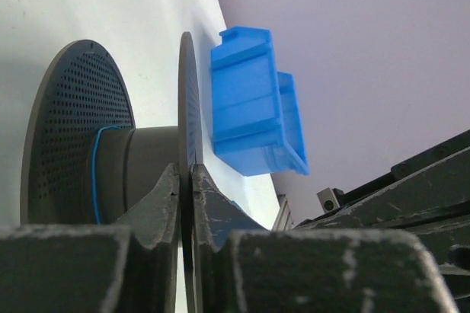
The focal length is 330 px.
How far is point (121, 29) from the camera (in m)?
0.36
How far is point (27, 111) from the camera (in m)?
0.23
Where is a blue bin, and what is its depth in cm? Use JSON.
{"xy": [259, 145], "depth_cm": 46.4}
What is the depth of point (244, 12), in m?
0.74
